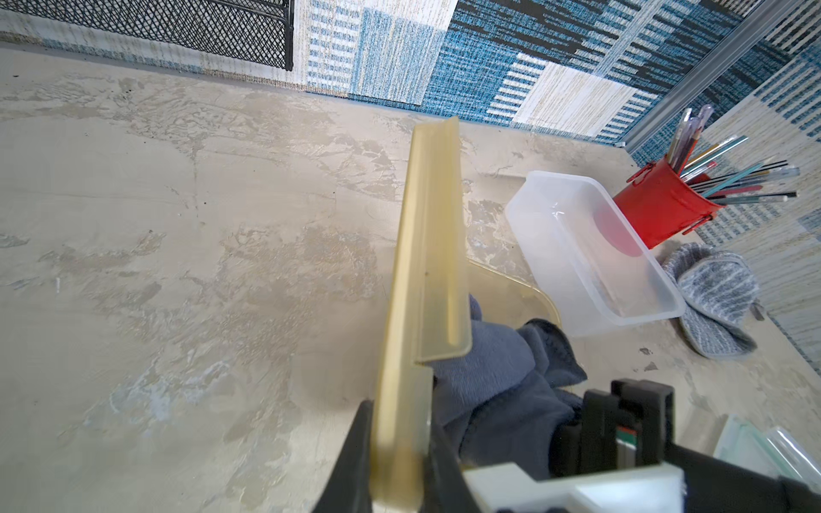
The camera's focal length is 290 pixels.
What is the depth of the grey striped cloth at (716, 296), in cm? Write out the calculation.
True size ≈ 16.8 cm
Endpoints: (700, 244), (736, 357)
Apparent size = √((736 - 700)² + (357 - 244)²) = 119 px
Distance from the camera = focal length · true size / apparent size = 290 · 16.8 / 119 = 40.9 cm
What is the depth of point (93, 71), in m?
0.317
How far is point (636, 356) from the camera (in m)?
0.344
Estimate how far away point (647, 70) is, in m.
0.563
